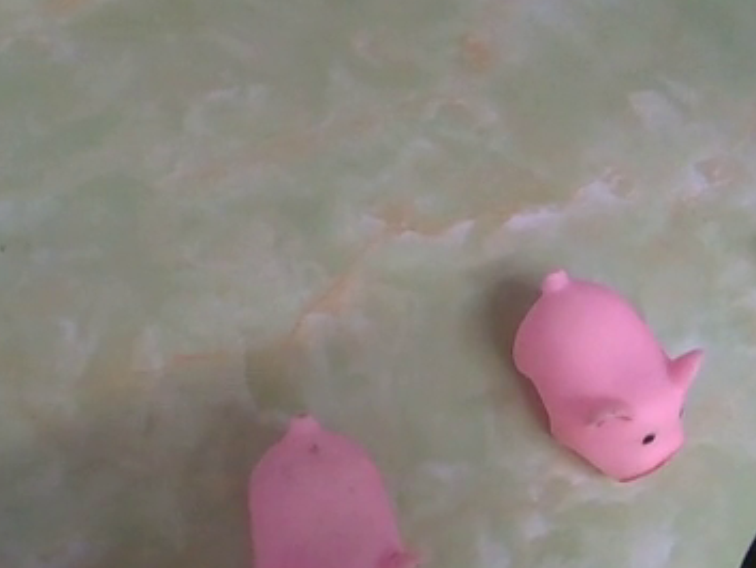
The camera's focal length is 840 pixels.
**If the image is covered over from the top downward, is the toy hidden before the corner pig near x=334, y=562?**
Yes.

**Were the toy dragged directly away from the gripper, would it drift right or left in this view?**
Right.

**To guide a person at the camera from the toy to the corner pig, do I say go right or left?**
Left.

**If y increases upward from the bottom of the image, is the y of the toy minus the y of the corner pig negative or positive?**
Positive.

